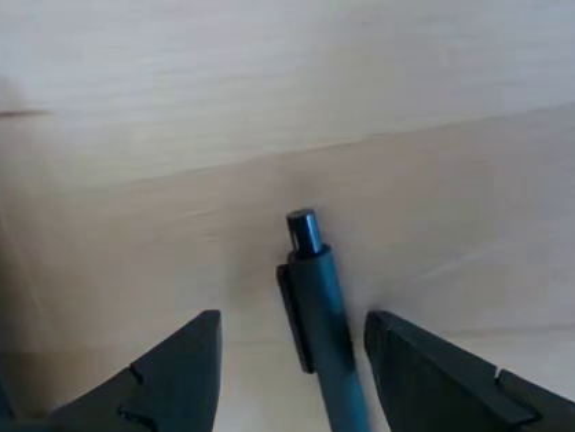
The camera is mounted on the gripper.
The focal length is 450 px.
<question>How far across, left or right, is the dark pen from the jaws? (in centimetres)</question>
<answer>Right by 0.8 cm.</answer>
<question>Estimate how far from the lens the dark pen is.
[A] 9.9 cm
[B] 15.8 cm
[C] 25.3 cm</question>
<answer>A</answer>
